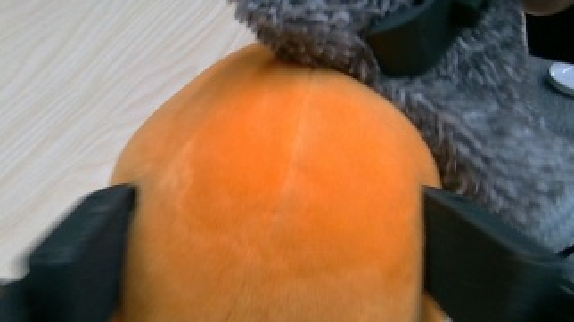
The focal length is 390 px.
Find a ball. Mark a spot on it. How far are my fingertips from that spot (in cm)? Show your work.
Where the fingertips would meet: at (270, 207), depth ≈ 11.4 cm
Ball: at (278, 209), depth ≈ 7.5 cm
Forward = object depth - fingertip depth = 7.5 - 11.4 = -3.9 cm
Right of the fingertips ≈ -0.2 cm
Down from the fingertips ≈ -0.2 cm
Straight-line distance = sqrt(forward^2 + right^2 + down^2) = sqrt((-3.9)^2 + (-0.2)^2 + (-0.2)^2) = 3.9 cm
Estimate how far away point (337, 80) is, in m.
0.093
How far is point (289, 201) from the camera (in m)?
0.075
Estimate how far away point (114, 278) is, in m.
0.077
